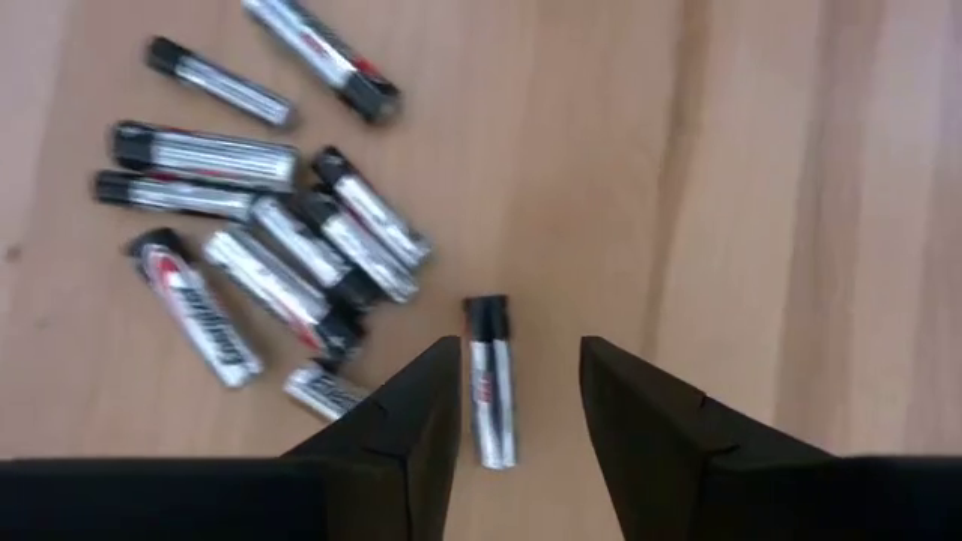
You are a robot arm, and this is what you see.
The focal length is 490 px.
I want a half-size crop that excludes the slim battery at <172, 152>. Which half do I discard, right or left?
left
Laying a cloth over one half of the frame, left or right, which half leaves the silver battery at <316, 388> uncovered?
right
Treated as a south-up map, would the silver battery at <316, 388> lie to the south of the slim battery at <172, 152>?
no
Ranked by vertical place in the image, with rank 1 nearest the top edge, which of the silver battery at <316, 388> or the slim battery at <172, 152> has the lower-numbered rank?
the slim battery
